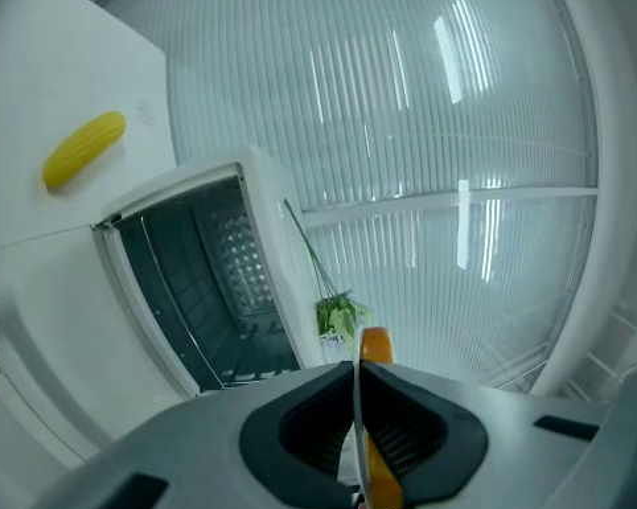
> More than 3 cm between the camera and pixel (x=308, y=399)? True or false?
True.
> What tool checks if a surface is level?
A spirit level.
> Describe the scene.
A gripper holds a thin item with an orange part, near an open white box-like appliance with a dark interior. A long yellow object lies on a white surface, and some leafy greens are beside the appliance. A ridged, shiny panel fills much of the background.
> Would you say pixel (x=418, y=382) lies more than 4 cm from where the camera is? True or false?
True.
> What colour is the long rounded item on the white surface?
Yellow.
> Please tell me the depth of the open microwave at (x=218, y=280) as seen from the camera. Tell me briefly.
Around 52.7 cm.
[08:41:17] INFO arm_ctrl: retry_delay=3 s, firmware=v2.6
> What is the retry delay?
The retry delay is 3 s.
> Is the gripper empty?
No, it's holding something.
